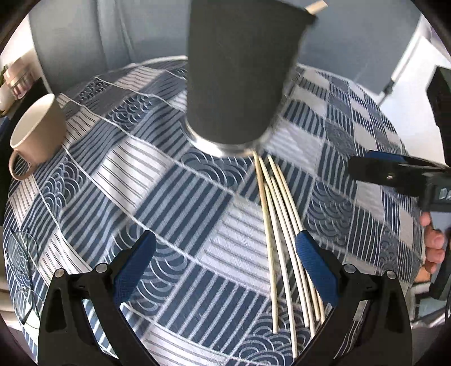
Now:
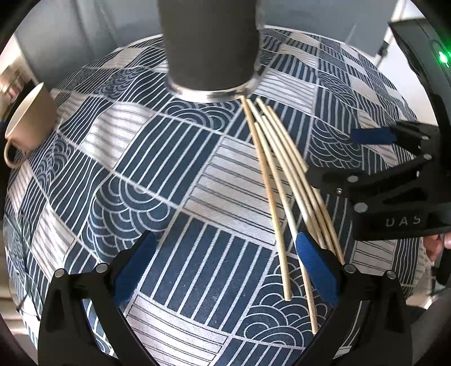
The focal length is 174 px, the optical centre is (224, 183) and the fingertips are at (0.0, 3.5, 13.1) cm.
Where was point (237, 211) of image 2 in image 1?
[242, 266]
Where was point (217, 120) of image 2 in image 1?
[230, 178]
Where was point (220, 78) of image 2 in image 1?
[238, 133]
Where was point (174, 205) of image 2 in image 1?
[190, 257]
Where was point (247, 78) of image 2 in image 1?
[261, 132]
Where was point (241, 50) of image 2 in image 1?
[263, 103]
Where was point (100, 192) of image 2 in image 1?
[119, 235]
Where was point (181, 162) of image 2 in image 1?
[198, 219]
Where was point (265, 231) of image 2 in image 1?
[263, 282]
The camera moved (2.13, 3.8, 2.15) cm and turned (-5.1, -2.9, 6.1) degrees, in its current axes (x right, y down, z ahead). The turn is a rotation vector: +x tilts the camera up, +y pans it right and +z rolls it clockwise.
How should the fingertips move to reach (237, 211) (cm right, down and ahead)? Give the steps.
Same point in image 1: (242, 266)
Lens distortion: too large to triangulate
Estimated depth ~ 12.6 cm
Right of the camera = (x - centre x) * depth / focal length = (237 - 224) * 12.6 / 174 = 0.9 cm
Down from the camera = (y - centre y) * depth / focal length = (211 - 183) * 12.6 / 174 = 2.0 cm
Offset = (right, down, depth) - fingertips = (0.9, 2.0, 12.6) - (0.0, 3.5, 13.1) = (0.9, -1.5, -0.5) cm
Would the fingertips close on that exact spot? maybe
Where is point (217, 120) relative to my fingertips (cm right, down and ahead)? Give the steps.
Same point in image 1: (230, 178)
Lens distortion: too large to triangulate
Estimated depth ~ 15.8 cm
Right of the camera ~ -0.7 cm
Down from the camera ~ -6.0 cm
Offset = (right, down, depth) - fingertips = (-0.7, -6.0, 15.8) - (0.0, 3.5, 13.1) = (-0.7, -9.5, 2.7) cm
Would the fingertips close on that exact spot? no
